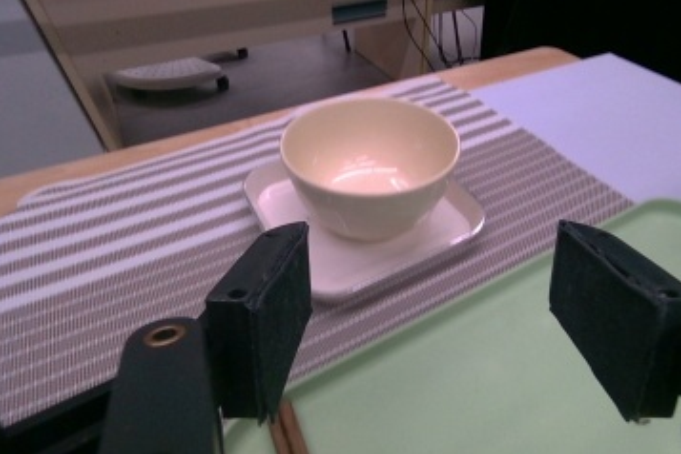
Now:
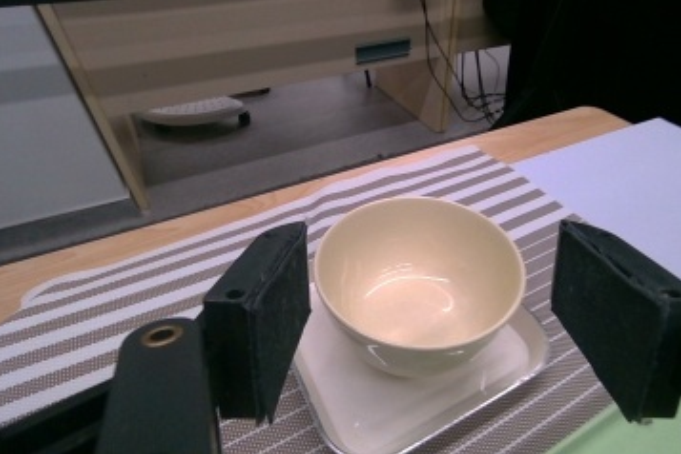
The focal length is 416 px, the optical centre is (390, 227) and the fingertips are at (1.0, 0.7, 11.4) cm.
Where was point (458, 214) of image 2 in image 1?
[410, 111]
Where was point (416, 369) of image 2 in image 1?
[372, 228]
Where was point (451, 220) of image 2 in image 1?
[404, 117]
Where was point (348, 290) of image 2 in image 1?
[316, 176]
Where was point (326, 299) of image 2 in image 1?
[293, 169]
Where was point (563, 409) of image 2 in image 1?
[497, 265]
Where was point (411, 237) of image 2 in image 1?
[370, 134]
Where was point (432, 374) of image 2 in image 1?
[386, 238]
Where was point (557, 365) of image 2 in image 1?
[495, 237]
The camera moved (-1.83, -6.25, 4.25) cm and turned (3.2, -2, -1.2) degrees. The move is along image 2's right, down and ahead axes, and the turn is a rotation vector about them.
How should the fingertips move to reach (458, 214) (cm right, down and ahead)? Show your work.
Same point in image 1: (410, 111)
Lens distortion: small
Corrected for the turn = (410, 111) rotated by (-3.2, 2, 1.2) degrees = (426, 136)
Parallax in y = 136 − 214 = -78 px
Pixels from centre = 136 − 227 = -91 px
Depth = (focal length × move down − pixels from centre × move ahead) / parallax = (416 × (-6.25) − (-91) × 4.25) / (-78) = (-2600 − (-386.75)) / (-78) = -2213.25 / (-78) = 28.4 cm
Right of the camera = (x − centre x) × depth / focal length = (458 − 390) × 28.4 / 416 = 4.6 cm
Down from the camera = (y − centre y) × depth / focal length = (214 − 227) × 28.4 / 416 = -0.9 cm
Offset = (right, down, depth) − fingertips = (4.6, -0.9, 28.4) − (1.0, 0.7, 11.4) = (3.6, -1.6, 17.0) cm
Between the fingers? no
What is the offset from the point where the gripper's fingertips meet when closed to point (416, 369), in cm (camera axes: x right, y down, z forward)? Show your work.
Same point in image 1: (372, 228)
Lens distortion: small
Corrected for the turn = (372, 228) rotated by (-3.2, 2, 1.2) degrees = (386, 251)
Parallax in y = 251 − 369 = -118 px
Pixels from centre = 251 − 227 = 24 px
Depth = (focal length × move down − pixels from centre × move ahead) / parallax = (416 × (-6.25) − 24 × 4.25) / (-118) = (-2600 − 102) / (-118) = -2702 / (-118) = 22.9 cm
Right of the camera = (x − centre x) × depth / focal length = (416 − 390) × 22.9 / 416 = 1.4 cm
Down from the camera = (y − centre y) × depth / focal length = (369 − 227) × 22.9 / 416 = 7.8 cm
Offset = (right, down, depth) − fingertips = (1.4, 7.8, 22.9) − (1.0, 0.7, 11.4) = (0.4, 7.1, 11.5) cm
Between the fingers? no
